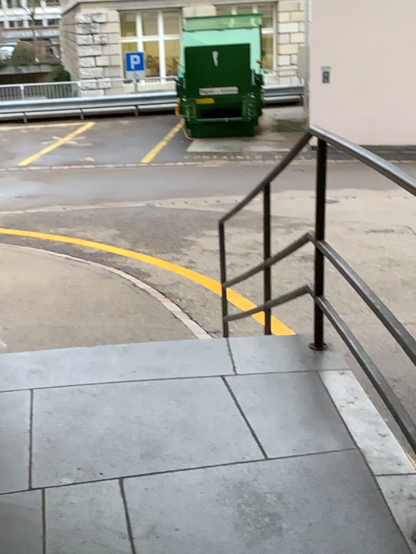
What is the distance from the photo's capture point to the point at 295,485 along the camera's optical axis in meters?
2.50

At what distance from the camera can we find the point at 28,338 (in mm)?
3904

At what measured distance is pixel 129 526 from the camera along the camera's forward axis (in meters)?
2.30

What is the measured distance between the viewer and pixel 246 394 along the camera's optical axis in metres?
3.10

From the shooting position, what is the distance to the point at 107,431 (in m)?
2.83

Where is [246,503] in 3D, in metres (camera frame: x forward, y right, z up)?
(2.41, 0.11, -0.67)

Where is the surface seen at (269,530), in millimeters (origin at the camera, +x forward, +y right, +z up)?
(2283, 169, -706)

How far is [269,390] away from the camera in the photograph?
3.13 m

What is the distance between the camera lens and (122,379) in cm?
322

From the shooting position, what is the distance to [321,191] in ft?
10.4

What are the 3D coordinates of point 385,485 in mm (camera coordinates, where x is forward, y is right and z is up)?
(2473, 531, -623)

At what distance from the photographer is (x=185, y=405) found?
3016 millimetres
